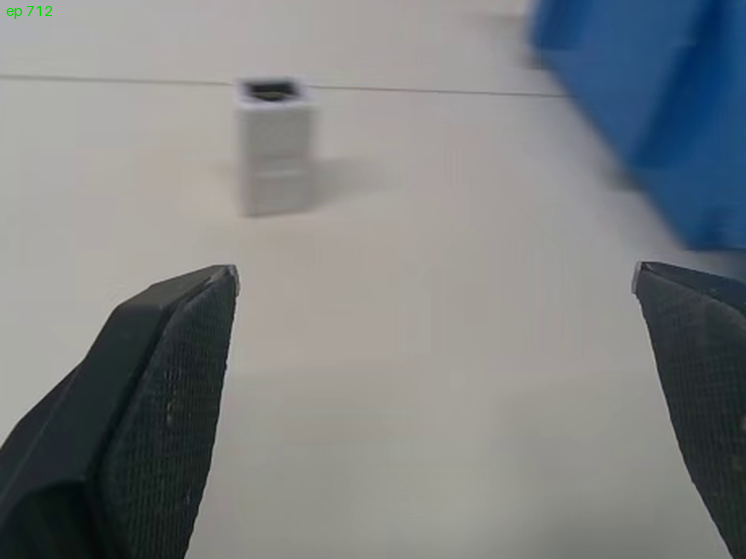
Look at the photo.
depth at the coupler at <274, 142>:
17.0 cm
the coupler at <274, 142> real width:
2.0 cm
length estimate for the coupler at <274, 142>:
3.8 cm
